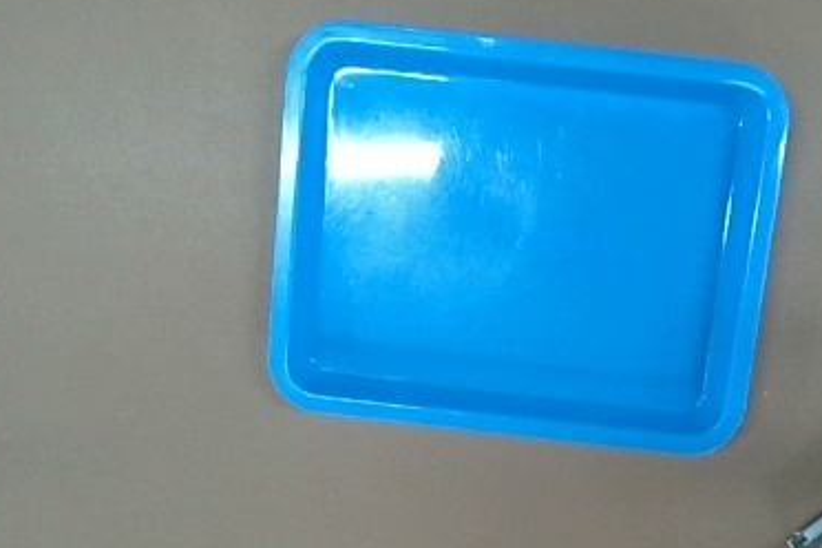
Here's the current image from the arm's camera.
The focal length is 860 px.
Measure the width of the blue plastic tray from the image. I need it in centimetres.
Approximately 33.0 centimetres.
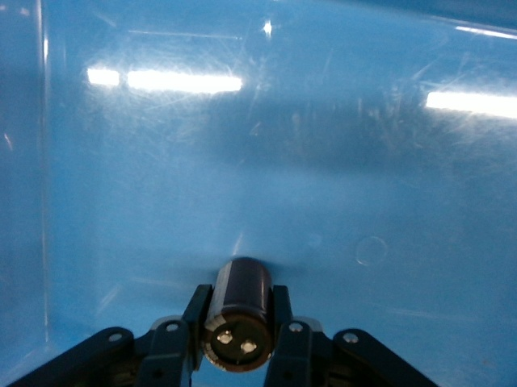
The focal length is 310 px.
Measure the width of the capacitor from the image. I need it in centimetres.
Approximately 2.6 centimetres.
